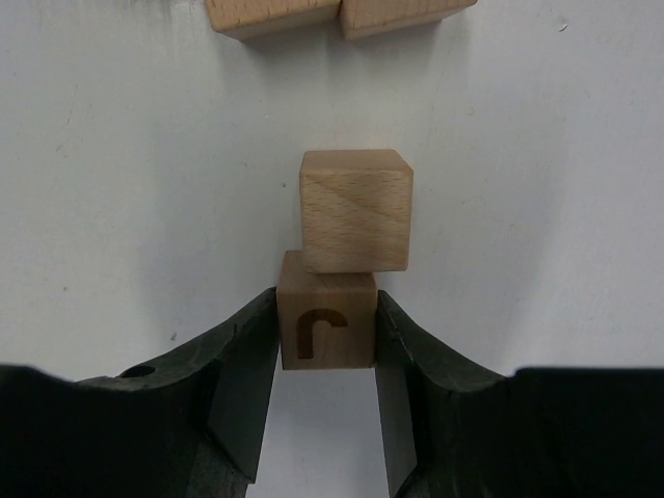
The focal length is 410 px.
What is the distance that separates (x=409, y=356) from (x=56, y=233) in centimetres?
12.7

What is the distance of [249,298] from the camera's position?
5.97 inches

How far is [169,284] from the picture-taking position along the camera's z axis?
0.15 m

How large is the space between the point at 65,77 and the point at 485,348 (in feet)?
0.57

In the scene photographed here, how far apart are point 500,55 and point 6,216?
0.17 m

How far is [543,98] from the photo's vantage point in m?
0.12

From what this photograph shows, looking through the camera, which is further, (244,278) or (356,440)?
(356,440)

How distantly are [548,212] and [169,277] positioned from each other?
5.34 inches

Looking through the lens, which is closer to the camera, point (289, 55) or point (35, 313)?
point (289, 55)

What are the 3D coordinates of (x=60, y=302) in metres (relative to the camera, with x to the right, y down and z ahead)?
(-0.100, 0.020, 0.151)

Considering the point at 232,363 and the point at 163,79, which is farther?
the point at 163,79

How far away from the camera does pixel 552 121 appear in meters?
0.13

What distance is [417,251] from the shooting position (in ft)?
0.48

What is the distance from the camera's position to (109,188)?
0.13 m

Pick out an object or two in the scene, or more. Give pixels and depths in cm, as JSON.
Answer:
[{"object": "plain tan wooden cube", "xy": [354, 208], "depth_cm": 10.6}]

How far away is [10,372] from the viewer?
3.5 cm

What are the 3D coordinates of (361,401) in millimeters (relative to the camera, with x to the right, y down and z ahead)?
(12, 65, 173)

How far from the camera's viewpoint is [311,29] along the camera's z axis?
0.12m
